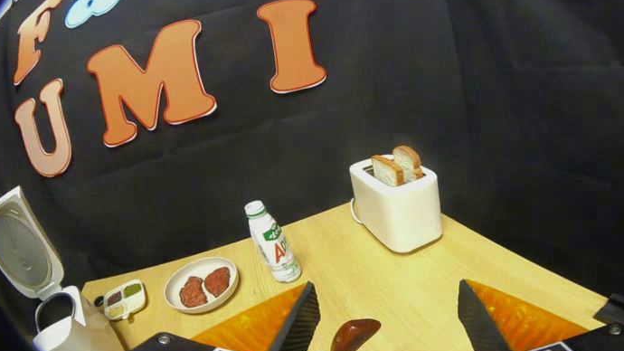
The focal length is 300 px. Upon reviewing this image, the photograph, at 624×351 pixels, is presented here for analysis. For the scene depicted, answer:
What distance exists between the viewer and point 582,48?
16.37 inches

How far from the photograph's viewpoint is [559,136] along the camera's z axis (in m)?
0.581

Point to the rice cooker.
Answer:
[63, 331]

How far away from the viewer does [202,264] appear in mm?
695

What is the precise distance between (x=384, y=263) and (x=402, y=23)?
810mm

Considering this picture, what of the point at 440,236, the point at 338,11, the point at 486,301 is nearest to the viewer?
the point at 486,301

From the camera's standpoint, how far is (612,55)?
1.124 ft

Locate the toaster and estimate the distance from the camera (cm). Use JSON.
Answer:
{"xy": [396, 204], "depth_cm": 49.5}

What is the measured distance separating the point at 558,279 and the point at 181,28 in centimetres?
107.2

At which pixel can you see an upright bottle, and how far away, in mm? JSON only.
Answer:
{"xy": [272, 241], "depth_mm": 538}

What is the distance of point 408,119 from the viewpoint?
0.905m

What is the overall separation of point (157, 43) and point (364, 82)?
2.114ft

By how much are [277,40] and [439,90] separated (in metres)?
0.583

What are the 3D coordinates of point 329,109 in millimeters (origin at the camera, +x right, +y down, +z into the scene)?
(48, -219, 838)

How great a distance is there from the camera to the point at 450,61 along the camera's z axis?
0.862m

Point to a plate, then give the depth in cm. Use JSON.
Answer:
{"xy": [201, 285], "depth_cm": 61.9}

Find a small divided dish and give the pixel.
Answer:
(124, 299)

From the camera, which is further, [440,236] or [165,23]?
[165,23]

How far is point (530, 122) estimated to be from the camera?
0.661 metres

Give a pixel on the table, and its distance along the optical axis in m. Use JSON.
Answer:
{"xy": [425, 308], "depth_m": 0.394}

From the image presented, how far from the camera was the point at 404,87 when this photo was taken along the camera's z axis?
86.4 cm

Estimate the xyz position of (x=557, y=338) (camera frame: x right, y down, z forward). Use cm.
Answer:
(7.8, 6.9, 5.7)

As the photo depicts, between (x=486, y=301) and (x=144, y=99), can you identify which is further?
(x=144, y=99)
